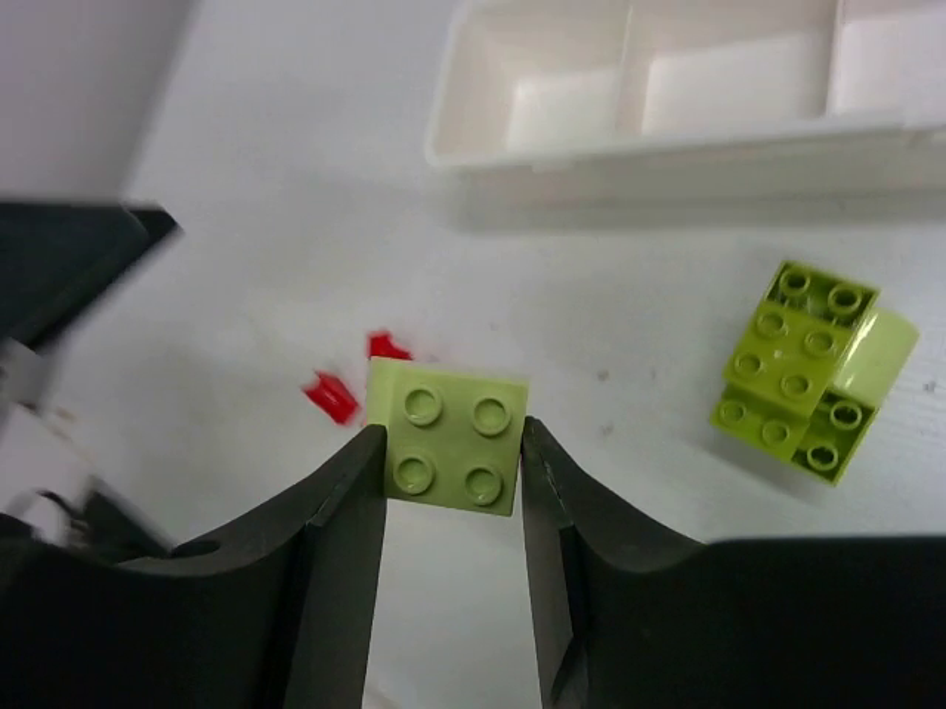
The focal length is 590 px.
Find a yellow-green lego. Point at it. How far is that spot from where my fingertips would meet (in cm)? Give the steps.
Where the fingertips would meet: at (455, 434), depth ≈ 14.9 cm
Yellow-green lego: at (454, 424), depth ≈ 13.4 cm
Ahead = object depth - fingertip depth = 13.4 - 14.9 = -1.5 cm
Right of the fingertips ≈ 0.0 cm
Down from the fingertips ≈ -0.4 cm
Total distance = √(ahead² + right² + down²) = √((-1.5)² + 0.0² + (-0.4)²) = 1.6 cm
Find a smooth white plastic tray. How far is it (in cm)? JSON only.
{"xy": [779, 96], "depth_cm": 26.9}
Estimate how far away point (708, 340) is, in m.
0.27
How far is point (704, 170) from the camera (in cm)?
26.0
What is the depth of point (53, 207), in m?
0.17
